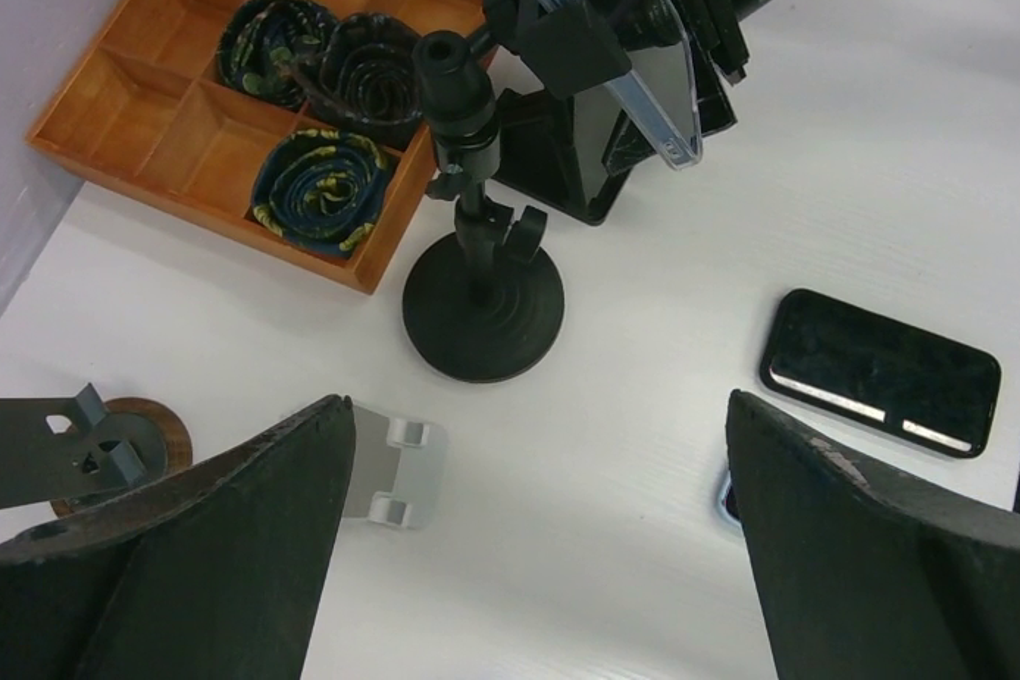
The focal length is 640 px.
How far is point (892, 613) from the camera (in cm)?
7.7
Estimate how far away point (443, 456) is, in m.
0.42
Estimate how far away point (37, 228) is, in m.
0.47
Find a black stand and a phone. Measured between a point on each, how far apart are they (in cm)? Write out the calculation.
Black stand: pixel (482, 297), depth ≈ 42.0 cm
Phone: pixel (854, 363), depth ≈ 42.5 cm
Gap in the image plane ≈ 25.3 cm
Depth gap = 42.5 - 42.0 = 0.5 cm
Straight-line distance = sqrt(gap in the image plane^2 + depth gap^2) = sqrt(25.3^2 + 0.5^2) = 25.3 cm
